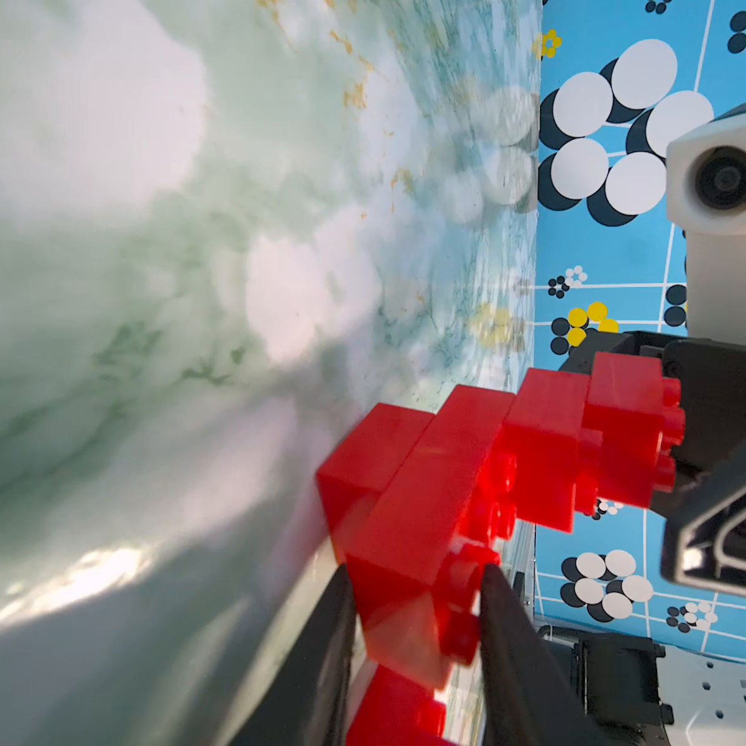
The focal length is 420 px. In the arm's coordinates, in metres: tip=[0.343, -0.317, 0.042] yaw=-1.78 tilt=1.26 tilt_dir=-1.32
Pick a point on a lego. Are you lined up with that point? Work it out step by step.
Lego: pixel (438, 490)
Spot straight below the gripper: (310, 566)
Error right in the picture ≈ 0.004 m
Error up in the picture ≈ 0.020 m
Picture right, in the arm's axes = (cos(yaw), sin(yaw)) = (cos(-1.78), sin(-1.78)) = (-0.208, -0.978)
Picture up, in the arm's axes = (-sin(yaw), cos(yaw)) = (0.978, -0.208)
Move = error right × picture right + error up × picture up = 0.004 × (-0.208, -0.978) + 0.020 × (0.978, -0.208) = (0.019, -0.008) m
New position = tip + move = (0.343, -0.317) + (0.019, -0.008) = (0.362, -0.325) m
Length of the move = √(0.019² + (-0.008)²) = 0.021 m
Lined up (within 0.02 m)? 0.021 ≥ 0.02, so no
